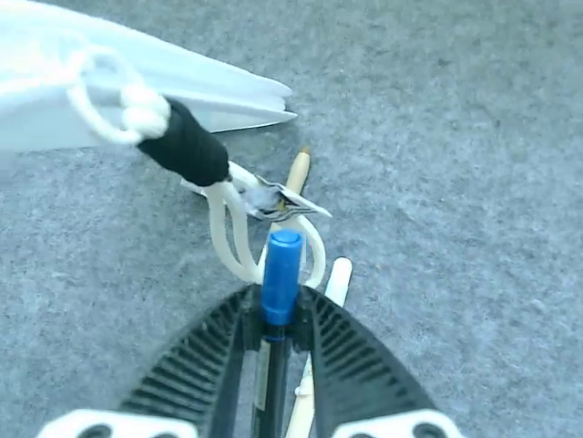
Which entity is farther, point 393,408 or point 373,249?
point 373,249

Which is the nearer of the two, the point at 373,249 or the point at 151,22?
the point at 373,249

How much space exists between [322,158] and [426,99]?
7.3 centimetres

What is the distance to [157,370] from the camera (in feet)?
0.29

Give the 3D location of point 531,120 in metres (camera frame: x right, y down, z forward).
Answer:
(0.130, -0.056, 0.235)

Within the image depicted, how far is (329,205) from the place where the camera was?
0.839ft

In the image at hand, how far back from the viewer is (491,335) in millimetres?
217

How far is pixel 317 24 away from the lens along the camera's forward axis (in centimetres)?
28.6

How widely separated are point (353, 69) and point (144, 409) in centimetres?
24.4

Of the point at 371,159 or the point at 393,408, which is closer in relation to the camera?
the point at 393,408

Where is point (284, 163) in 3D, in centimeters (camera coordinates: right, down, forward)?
(-1.2, -3.7, 27.0)

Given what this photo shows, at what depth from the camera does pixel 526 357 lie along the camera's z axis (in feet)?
0.69

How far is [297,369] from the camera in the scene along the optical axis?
241 millimetres

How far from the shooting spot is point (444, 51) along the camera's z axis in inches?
10.15

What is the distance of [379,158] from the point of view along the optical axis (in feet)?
0.83

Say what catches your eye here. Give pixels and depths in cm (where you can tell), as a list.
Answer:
- cream-coloured pencil (298, 172): 25.7 cm
- blue cap (281, 269): 11.7 cm
- white pen (337, 274): 23.8 cm
- short black sleeve (187, 151)
- translucent white mesh pouch (191, 80)

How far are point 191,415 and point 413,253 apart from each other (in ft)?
0.59

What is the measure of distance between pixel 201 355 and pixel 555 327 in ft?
0.63
